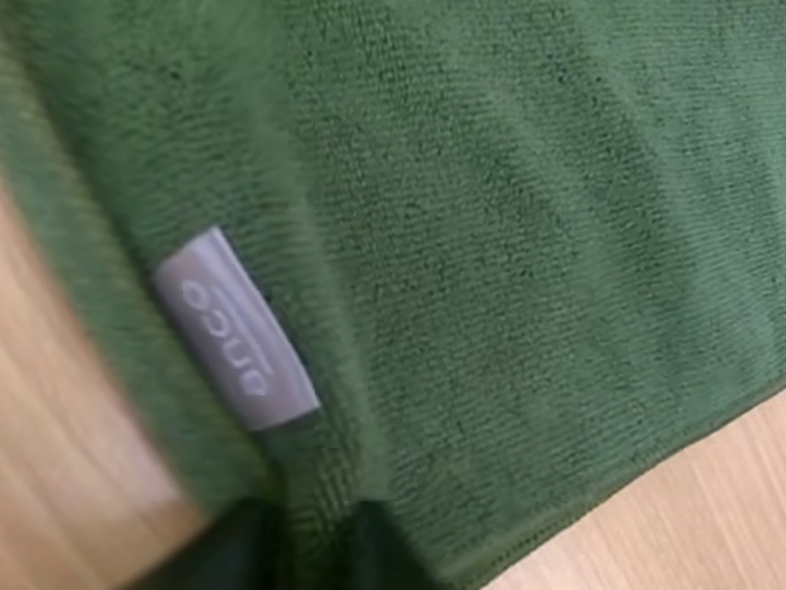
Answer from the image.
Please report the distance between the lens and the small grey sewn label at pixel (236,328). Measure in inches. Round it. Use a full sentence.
The estimated depth of the small grey sewn label at pixel (236,328) from the camera is 4 in.

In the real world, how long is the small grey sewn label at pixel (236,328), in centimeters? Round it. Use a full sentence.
Taking its longest dimension, the small grey sewn label at pixel (236,328) measures about 4 cm.

